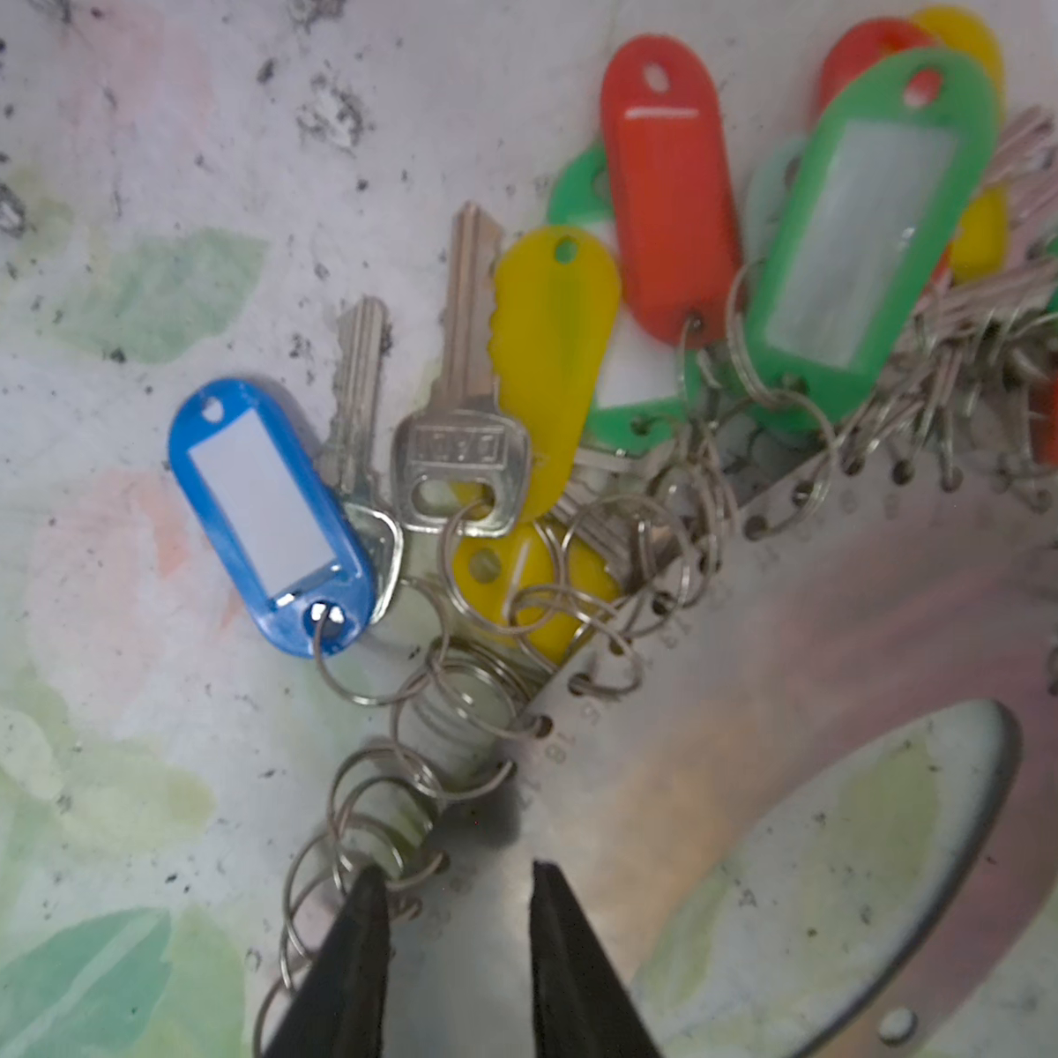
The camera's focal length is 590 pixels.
Along the camera's viewing axis, the red tag seen at (660, 115) is 4 in out.
The yellow tag seen at (555, 280) sits 4 in from the camera.
